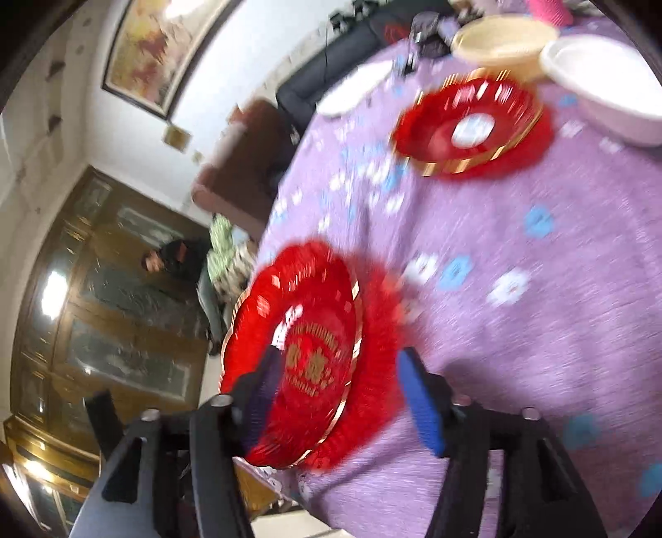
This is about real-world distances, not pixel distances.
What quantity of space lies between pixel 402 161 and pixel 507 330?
206mm

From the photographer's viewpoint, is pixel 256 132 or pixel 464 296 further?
pixel 256 132

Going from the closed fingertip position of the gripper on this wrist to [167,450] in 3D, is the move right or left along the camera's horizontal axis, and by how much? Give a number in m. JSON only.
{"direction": "left", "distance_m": 0.054}

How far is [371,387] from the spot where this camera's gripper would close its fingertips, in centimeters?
4.9

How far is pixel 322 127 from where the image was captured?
0.48 m

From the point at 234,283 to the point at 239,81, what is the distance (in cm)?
171.4

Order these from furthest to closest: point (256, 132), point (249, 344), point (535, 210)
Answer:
1. point (256, 132)
2. point (249, 344)
3. point (535, 210)

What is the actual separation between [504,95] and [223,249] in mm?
2029

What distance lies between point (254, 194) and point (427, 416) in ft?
4.85

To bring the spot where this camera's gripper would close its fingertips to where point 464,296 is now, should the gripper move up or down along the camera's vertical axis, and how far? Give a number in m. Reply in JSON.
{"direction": "up", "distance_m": 0.029}

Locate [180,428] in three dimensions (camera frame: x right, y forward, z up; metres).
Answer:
(-0.052, 0.062, -0.047)

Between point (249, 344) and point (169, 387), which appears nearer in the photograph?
point (249, 344)

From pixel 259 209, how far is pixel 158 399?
2.53 m

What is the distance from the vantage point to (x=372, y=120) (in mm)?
339

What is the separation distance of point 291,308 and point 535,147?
0.908 ft

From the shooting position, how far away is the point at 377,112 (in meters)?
0.34

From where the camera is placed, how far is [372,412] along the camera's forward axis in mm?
151

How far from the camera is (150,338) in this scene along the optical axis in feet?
7.61

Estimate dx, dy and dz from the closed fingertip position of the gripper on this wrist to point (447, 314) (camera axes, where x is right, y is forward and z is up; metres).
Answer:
(0.071, 0.027, 0.017)

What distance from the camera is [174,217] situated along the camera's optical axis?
2790 mm

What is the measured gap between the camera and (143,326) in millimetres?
2286

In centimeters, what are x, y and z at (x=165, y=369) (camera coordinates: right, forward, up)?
(-201.8, 237.1, -99.1)

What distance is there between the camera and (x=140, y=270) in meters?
2.37

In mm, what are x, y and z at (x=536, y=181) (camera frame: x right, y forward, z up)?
(146, 134, 76)

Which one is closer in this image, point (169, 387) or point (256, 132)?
point (256, 132)

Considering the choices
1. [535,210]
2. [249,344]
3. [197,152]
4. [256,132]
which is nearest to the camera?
[535,210]

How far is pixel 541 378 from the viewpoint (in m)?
0.10
